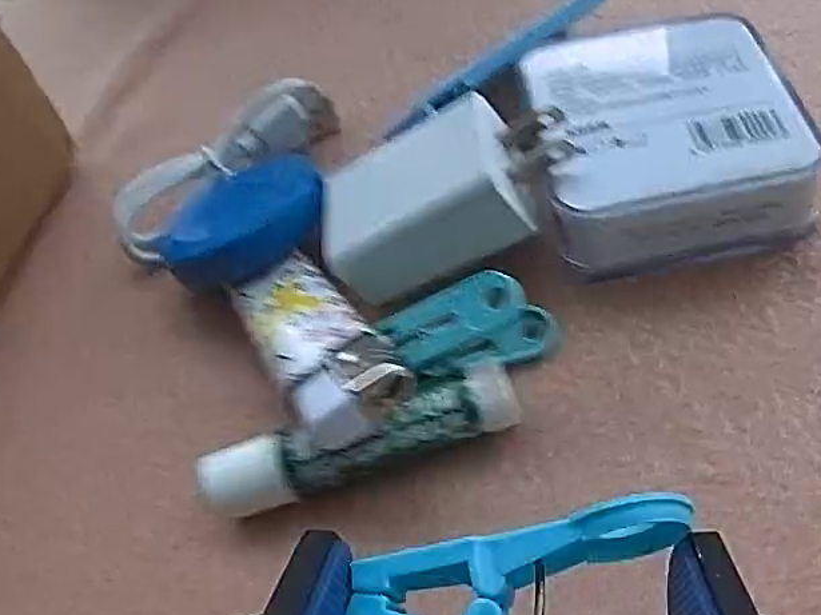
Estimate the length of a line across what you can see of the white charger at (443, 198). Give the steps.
True size ≈ 5.1 cm
Endpoints: (325, 263), (513, 160)
Size in pixels = sqrt((513 - 325)^2 + (263 - 160)^2) = 214 px
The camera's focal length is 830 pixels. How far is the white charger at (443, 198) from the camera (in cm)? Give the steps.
Distance = focal length * true size / size in pixels = 830 * 5.1 / 214 = 19.8 cm
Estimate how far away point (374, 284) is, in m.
0.201
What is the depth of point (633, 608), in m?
0.158
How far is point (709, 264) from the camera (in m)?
0.202
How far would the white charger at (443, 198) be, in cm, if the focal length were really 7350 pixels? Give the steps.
Distance = focal length * true size / size in pixels = 7350 * 5.1 / 214 = 175.2 cm
